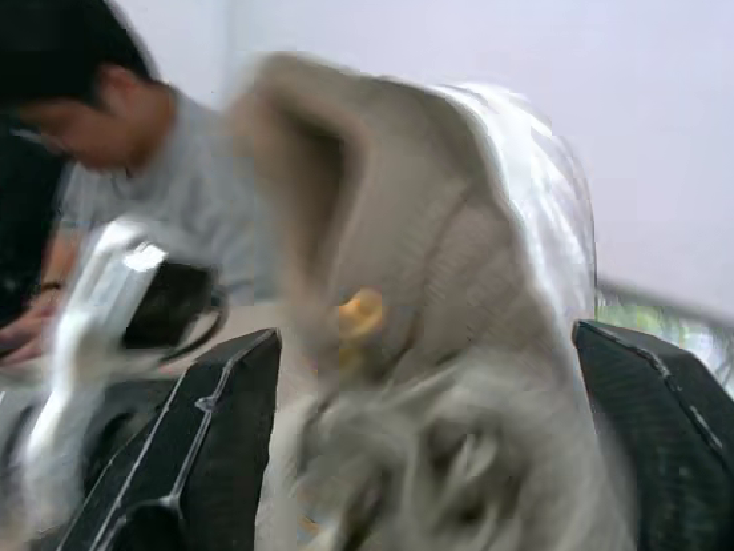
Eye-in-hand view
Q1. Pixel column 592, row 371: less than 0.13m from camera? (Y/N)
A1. Y.

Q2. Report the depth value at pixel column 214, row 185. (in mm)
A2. Somewhere near 875mm.

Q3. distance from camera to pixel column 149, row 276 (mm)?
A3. The depth is 194mm.

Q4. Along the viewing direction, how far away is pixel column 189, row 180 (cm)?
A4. About 87.8cm.

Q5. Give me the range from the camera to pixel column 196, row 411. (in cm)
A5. Close to 7.0cm.

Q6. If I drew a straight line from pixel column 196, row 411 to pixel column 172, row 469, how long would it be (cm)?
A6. My estimate is 0.9cm.

